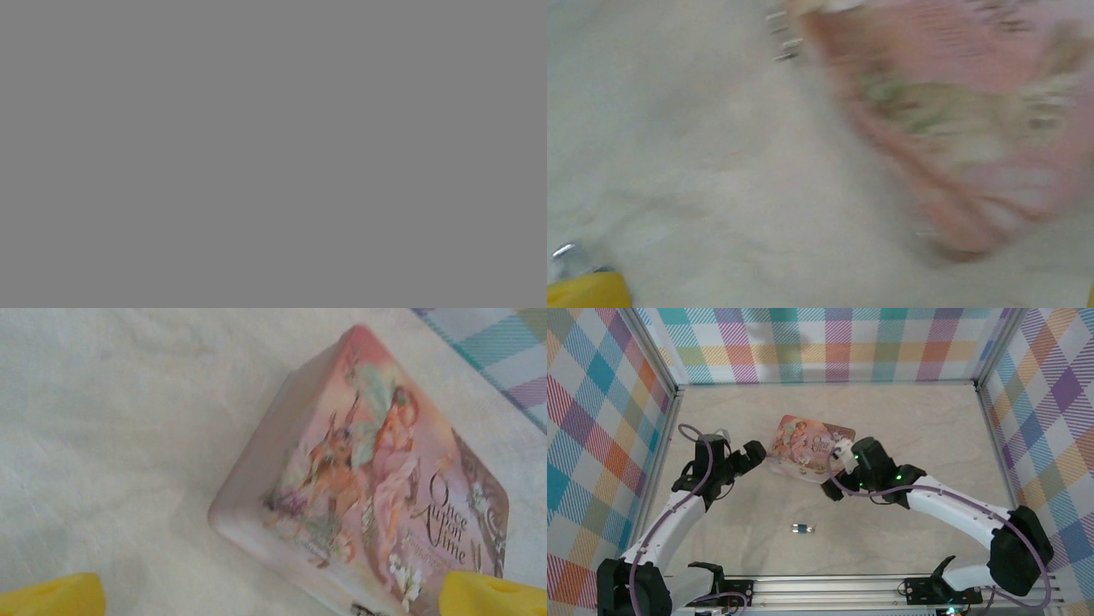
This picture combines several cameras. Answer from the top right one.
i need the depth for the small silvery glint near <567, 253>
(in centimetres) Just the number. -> 25.2
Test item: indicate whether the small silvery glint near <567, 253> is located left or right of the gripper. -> left
